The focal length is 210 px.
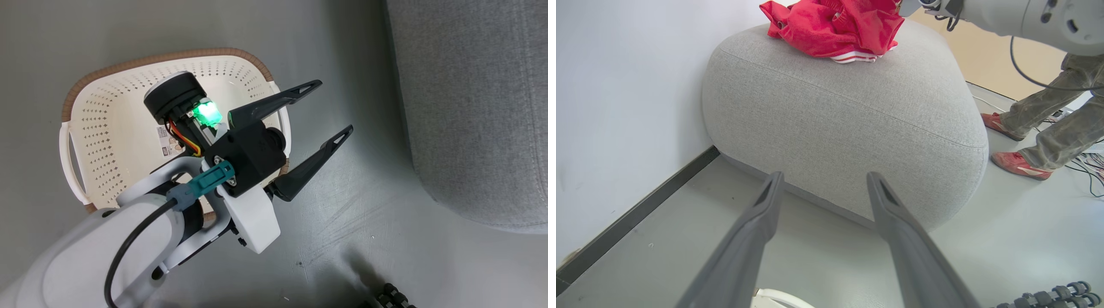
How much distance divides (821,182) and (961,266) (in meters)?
0.442

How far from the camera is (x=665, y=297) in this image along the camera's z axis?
0.343 metres

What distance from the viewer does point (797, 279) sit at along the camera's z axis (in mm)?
419

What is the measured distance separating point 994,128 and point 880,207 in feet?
4.724

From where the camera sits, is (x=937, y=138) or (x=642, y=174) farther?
(x=642, y=174)

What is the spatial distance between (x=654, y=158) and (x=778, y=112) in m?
0.292

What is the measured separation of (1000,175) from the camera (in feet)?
2.897

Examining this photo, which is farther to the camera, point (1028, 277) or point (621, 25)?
point (1028, 277)

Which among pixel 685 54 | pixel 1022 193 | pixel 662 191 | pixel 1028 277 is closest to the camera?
pixel 685 54

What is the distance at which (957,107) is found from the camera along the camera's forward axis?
353 mm

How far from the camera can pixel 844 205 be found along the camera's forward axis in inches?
17.08

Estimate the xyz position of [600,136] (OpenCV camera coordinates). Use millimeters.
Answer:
(-358, -20, 305)

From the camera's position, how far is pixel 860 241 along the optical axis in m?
0.514

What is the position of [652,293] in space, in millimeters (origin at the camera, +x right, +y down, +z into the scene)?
(-310, 251, 342)

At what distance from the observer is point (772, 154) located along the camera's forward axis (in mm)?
410

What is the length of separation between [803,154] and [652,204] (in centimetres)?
36.1

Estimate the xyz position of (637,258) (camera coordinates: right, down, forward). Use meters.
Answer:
(-0.363, 0.206, 0.372)

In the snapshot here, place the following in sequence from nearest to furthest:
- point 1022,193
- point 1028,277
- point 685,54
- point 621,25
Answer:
1. point 621,25
2. point 685,54
3. point 1028,277
4. point 1022,193

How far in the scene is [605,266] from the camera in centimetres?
34.7

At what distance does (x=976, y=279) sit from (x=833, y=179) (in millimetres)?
466

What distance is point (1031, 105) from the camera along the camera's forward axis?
102.1cm

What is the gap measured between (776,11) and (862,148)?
28.9 cm

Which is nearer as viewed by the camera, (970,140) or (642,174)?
(970,140)
